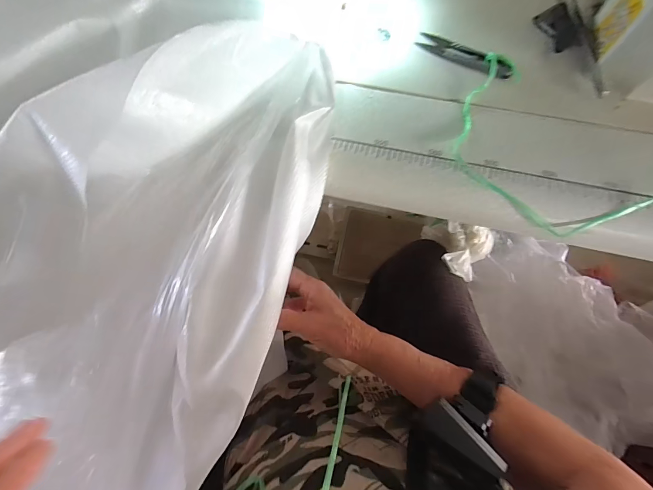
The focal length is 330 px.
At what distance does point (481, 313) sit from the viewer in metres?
0.71

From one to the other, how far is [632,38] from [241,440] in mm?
535

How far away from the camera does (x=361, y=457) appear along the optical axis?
29.6 centimetres

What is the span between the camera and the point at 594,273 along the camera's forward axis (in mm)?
813

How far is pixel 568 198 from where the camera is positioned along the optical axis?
0.936ft

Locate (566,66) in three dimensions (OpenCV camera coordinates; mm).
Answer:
(235, -175, 325)

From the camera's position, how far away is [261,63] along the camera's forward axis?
0.933 feet

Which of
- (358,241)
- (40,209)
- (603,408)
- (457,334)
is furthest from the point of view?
(358,241)

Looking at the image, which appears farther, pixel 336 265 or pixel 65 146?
pixel 336 265

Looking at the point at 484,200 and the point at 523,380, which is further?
the point at 523,380

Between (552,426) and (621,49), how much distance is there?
1.069ft

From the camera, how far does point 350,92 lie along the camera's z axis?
12.86 inches

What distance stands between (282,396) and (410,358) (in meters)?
0.18

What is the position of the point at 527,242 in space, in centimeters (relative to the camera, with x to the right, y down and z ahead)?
(48.8, -0.6, 80.4)

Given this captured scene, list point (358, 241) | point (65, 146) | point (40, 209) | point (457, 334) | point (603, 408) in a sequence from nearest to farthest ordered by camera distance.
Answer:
point (65, 146) < point (40, 209) < point (457, 334) < point (603, 408) < point (358, 241)

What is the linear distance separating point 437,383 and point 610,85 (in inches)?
12.58

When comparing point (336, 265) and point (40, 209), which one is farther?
point (336, 265)

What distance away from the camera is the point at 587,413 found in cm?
65.6

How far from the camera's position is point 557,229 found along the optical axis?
0.29 m

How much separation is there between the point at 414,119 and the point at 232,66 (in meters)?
0.17

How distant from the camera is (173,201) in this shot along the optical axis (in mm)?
294

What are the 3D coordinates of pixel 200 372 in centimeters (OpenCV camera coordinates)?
(-9.5, 9.6, 25.0)

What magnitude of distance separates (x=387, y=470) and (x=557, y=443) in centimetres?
13.8
